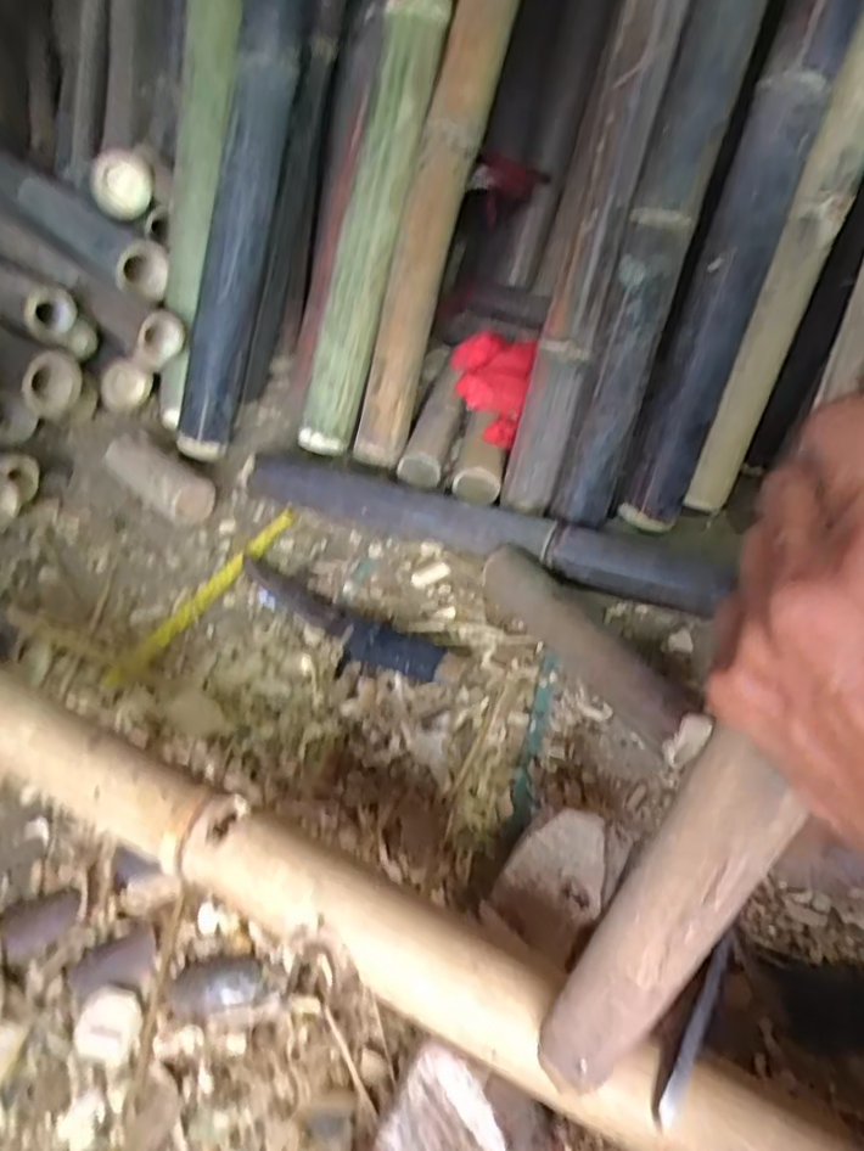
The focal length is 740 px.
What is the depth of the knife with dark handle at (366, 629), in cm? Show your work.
Edges: (244, 568), (461, 670)
True span ≈ 24.5 cm
Span in pixels = √((461 − 244)² + (670 − 568)²) = 240 px
Distance = focal length × true span / span in pixels = 740 × 24.5 / 240 = 75.5 cm
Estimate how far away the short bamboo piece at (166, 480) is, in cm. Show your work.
Edges: (107, 446), (211, 514)
True span ≈ 15.0 cm
Span in pixels = √((211 − 107)² + (514 − 446)²) = 124 px
Distance = focal length × true span / span in pixels = 740 × 15.0 / 124 = 89.5 cm
